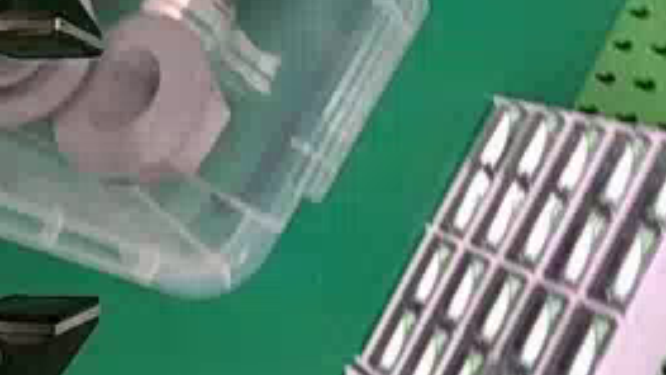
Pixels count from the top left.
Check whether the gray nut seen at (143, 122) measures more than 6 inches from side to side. No.
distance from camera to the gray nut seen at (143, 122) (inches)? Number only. 11.5
